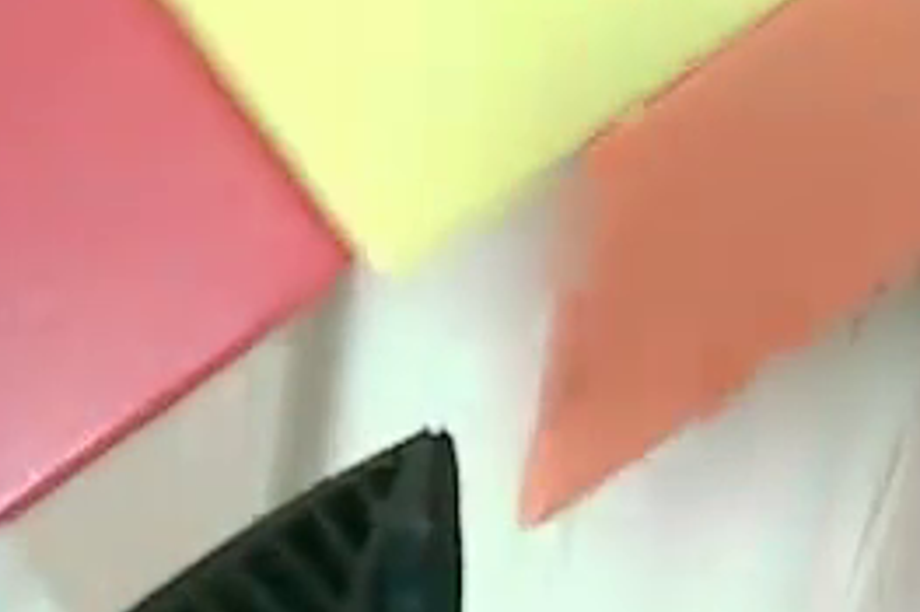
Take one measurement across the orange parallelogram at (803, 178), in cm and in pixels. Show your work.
Actual size ≈ 2.5 cm
Edge pixels: (713, 50), (882, 290)
Apparent size = √((882 - 713)² + (290 - 50)²) = 294 px
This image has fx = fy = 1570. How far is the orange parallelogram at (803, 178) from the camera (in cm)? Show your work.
Depth = focal length × actual size / apparent size = 1570 × 2.5 / 294 = 13.4 cm
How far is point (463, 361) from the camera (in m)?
0.14
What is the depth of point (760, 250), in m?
0.14
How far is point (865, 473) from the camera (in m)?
0.15
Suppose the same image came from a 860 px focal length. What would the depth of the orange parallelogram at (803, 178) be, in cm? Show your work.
Depth = focal length × actual size / apparent size = 860 × 2.5 / 294 = 7.3 cm
